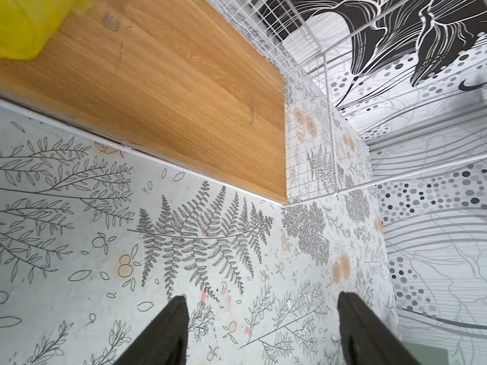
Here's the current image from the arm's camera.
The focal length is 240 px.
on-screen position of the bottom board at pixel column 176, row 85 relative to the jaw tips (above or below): above
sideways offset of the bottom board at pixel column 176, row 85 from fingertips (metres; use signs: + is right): -0.07
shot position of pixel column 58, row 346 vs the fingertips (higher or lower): lower
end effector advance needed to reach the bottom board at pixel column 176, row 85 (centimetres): 15
